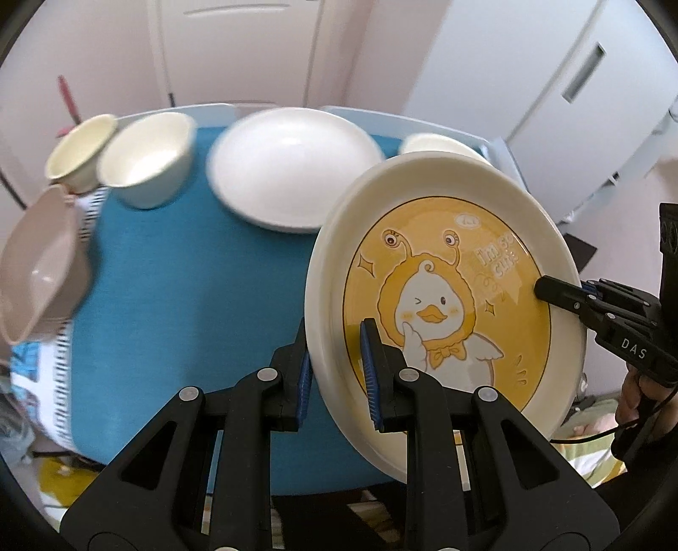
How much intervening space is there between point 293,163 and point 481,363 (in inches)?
9.71

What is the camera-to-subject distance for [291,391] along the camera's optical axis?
7.1 centimetres

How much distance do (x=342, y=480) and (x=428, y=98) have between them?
58.5cm

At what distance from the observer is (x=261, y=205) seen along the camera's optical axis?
0.727 feet

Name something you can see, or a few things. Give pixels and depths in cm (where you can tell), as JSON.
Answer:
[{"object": "white cabinet", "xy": [551, 85]}, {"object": "plain white plate", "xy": [293, 170], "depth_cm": 25.2}, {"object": "table", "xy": [170, 276], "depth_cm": 19.1}, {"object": "pinkish-brown bowl", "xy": [38, 263]}]

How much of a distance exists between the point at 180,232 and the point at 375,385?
220mm

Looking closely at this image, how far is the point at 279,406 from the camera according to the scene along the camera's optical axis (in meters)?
0.066

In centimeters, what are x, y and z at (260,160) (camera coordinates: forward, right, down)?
(24.6, -8.1, -10.9)

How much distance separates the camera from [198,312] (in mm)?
184

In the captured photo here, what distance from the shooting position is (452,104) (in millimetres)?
415

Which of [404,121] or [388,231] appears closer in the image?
[388,231]

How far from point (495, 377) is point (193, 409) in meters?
0.157

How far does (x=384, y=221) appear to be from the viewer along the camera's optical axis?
0.465 ft

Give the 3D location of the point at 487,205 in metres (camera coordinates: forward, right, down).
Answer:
(0.155, 0.103, -0.041)

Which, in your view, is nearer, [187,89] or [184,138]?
[184,138]

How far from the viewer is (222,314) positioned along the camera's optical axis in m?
0.189

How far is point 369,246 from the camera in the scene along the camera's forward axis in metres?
0.136

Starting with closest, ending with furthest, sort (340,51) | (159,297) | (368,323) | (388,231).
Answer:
(368,323) < (388,231) < (159,297) < (340,51)
